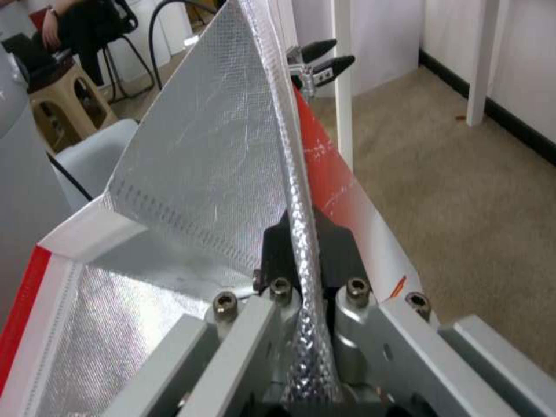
The spot at pixel (499,226) appears at a camera distance of 32.2 in.
As far as I can tell, the spot at pixel (131,84) is 95.3 in from the camera.
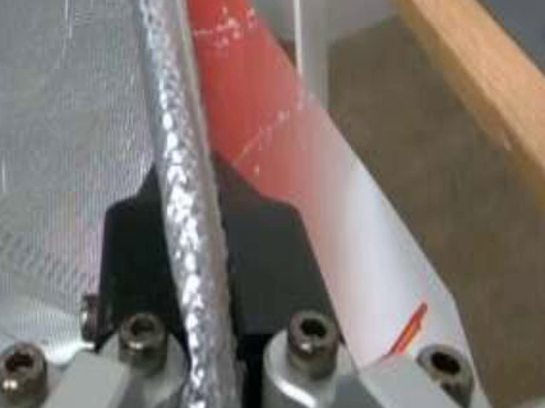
The spot at pixel (488,342) appears at a camera distance of 44.8 in.
As far as I can tell, the spot at pixel (73,12) is 7.0 in from the camera.
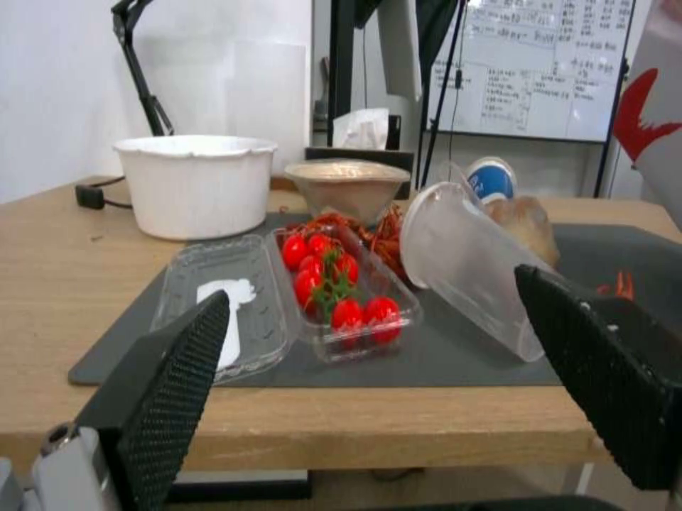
The spot at pixel (428,360) appears at a camera distance of 10.1 in.
As far as I can tell, the spot at pixel (413,418) is 8.2 in from the camera.
